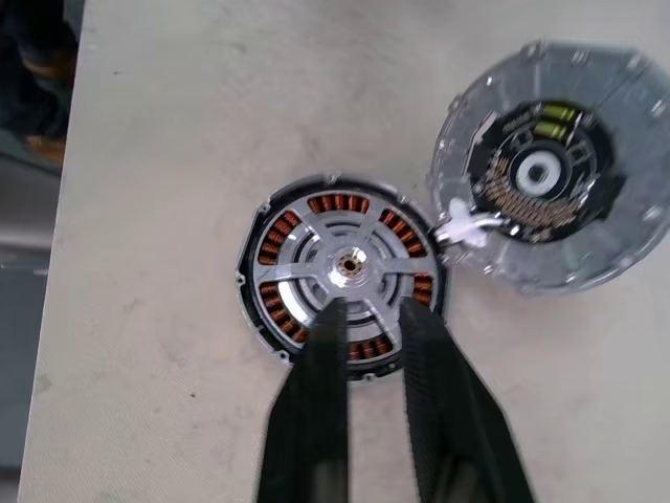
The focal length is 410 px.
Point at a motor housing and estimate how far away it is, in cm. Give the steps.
Position in the image: (267, 315)
Edges: (242, 248), (438, 301)
Size in pixels = √((438 - 242)² + (301 - 248)²) = 203 px
True size ≈ 8.3 cm
Distance from the camera = focal length × true size / size in pixels = 410 × 8.3 / 203 = 16.8 cm
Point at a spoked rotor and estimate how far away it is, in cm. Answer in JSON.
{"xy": [345, 267], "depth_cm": 17.2}
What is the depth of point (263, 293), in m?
0.158
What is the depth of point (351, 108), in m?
0.249
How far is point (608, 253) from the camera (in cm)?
13.4
